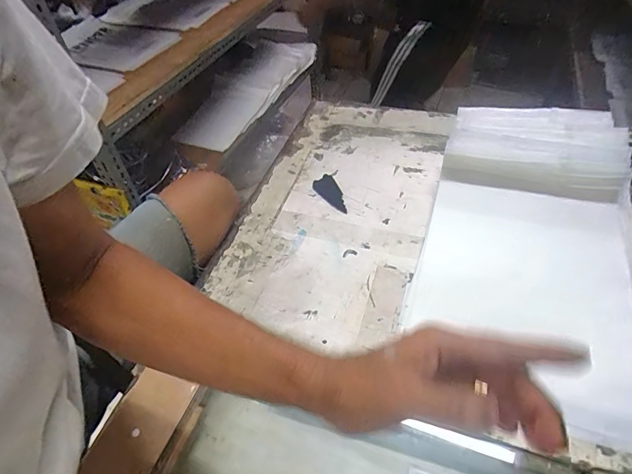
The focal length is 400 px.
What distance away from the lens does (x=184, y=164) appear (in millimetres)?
1358

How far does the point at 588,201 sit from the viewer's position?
22.77 inches

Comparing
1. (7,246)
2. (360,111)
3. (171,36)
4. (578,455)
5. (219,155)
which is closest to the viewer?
(7,246)

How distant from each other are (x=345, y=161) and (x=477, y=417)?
0.583 m

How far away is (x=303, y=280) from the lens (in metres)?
0.564

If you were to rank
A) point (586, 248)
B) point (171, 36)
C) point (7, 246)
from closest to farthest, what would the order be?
point (7, 246), point (586, 248), point (171, 36)

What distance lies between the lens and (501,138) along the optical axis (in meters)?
0.643

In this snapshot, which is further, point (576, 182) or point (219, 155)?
point (219, 155)

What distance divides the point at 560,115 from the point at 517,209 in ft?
0.695

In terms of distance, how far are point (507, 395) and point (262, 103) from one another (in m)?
1.599

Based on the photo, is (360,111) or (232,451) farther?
(360,111)

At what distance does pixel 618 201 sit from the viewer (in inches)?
22.17

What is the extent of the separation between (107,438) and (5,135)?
0.347 metres

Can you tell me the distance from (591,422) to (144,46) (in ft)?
4.944

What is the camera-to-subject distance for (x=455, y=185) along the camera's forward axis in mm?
648

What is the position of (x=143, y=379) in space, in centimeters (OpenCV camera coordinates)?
(-20.5, 17.0, 47.5)

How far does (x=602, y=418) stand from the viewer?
409 millimetres

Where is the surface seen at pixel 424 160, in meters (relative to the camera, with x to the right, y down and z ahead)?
(0.199, -0.140, 0.729)

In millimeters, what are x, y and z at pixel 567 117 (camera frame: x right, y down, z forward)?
(422, -200, 668)

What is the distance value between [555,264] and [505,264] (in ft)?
0.207

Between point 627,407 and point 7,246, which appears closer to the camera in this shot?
point 7,246

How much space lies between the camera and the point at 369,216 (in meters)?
0.646

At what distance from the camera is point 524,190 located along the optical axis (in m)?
0.608
